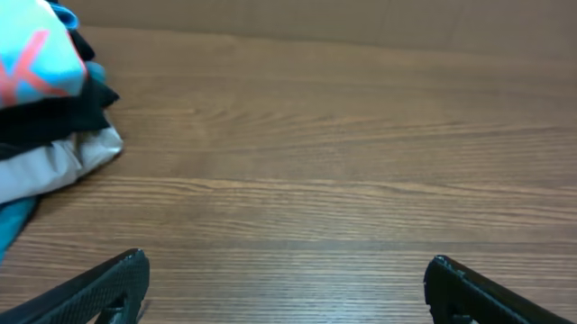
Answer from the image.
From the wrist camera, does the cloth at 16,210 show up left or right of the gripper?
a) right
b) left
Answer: b) left
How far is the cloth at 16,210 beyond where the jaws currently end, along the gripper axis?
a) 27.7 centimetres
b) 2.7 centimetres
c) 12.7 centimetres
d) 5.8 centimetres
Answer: c) 12.7 centimetres
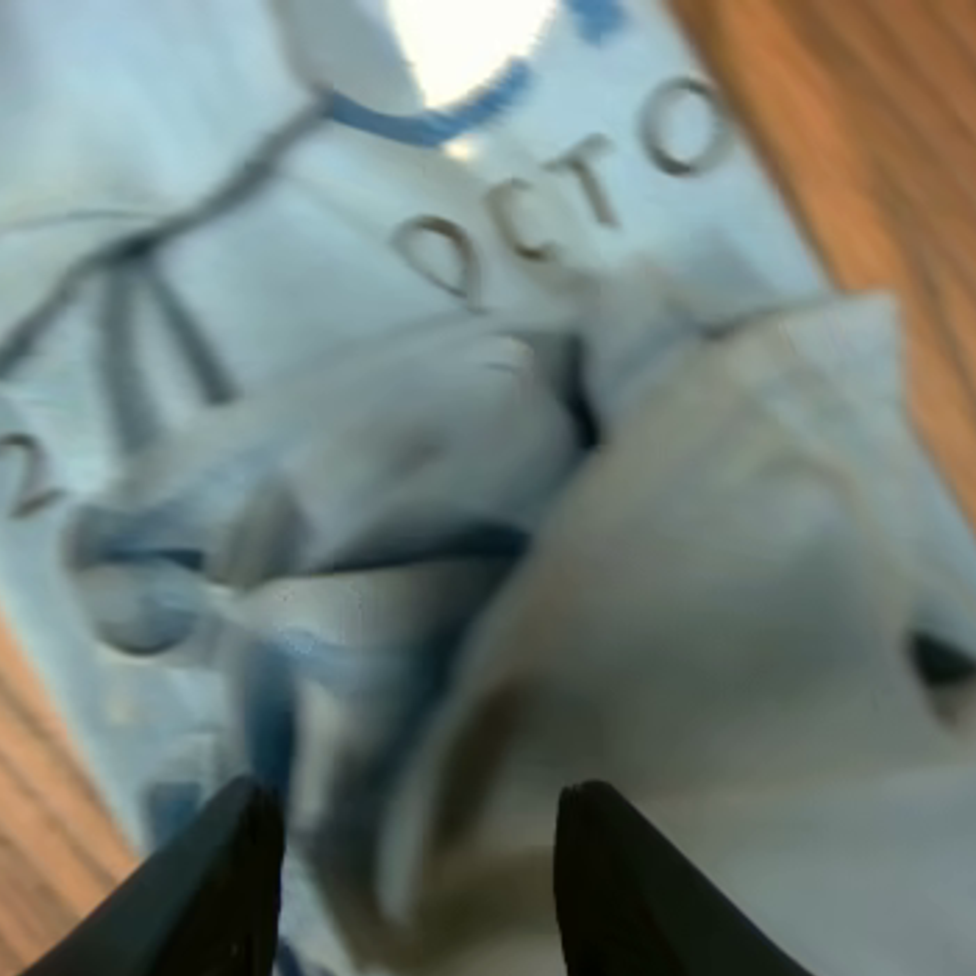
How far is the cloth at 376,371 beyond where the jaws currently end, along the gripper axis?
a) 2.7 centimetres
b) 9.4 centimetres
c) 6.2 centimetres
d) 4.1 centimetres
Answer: c) 6.2 centimetres
